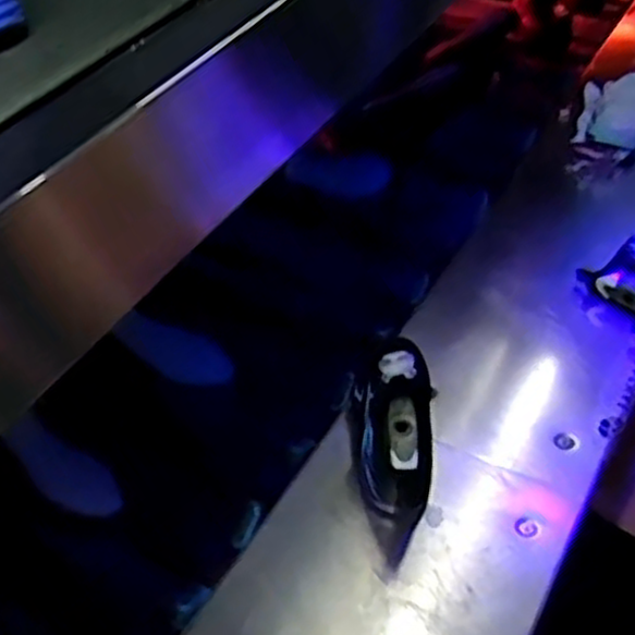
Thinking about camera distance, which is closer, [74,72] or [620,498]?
[74,72]

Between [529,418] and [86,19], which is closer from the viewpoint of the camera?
[86,19]

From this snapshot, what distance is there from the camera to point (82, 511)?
0.77 meters

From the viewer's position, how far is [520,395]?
0.83 meters

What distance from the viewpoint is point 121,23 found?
18.81 inches

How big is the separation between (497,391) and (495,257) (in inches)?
10.54

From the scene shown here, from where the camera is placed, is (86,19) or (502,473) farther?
(502,473)

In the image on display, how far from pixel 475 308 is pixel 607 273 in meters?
0.15

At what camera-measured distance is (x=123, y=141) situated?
0.99 metres

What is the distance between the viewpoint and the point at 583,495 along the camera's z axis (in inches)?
29.90

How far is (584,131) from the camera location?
3.834 feet

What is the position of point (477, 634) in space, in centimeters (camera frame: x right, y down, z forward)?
(12.6, 25.0, 63.9)

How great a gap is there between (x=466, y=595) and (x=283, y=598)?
14.8cm

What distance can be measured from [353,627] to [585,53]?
120.1cm

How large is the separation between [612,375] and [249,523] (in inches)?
15.96

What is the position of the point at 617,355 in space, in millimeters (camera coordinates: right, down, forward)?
(316, 42, 879)

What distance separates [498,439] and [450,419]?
0.159 ft

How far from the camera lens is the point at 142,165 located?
1.01 metres

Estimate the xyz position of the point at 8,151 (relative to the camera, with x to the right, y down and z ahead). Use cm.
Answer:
(-13.7, -7.2, 37.6)

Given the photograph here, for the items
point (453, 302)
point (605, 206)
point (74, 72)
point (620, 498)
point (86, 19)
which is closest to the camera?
point (74, 72)

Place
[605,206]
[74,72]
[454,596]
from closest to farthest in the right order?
[74,72] → [454,596] → [605,206]

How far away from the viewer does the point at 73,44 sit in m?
0.46

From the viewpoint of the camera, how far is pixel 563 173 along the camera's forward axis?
1.16 metres
